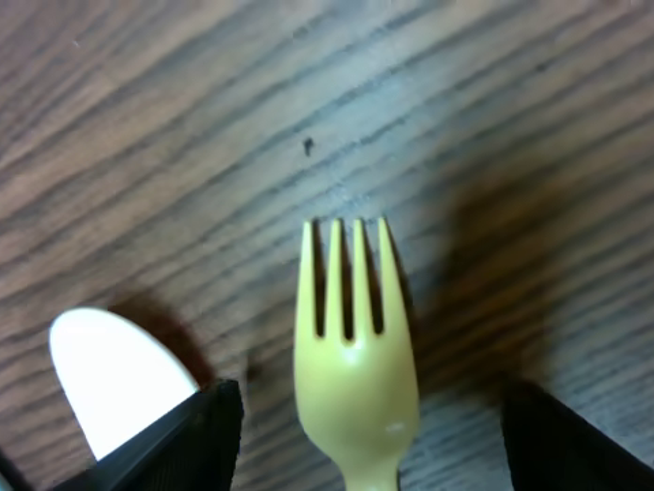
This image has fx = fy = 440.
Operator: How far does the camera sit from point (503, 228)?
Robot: 3.5 inches.
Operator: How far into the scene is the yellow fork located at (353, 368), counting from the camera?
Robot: 3.6 inches.
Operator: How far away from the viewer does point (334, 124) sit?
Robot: 3.7 inches.
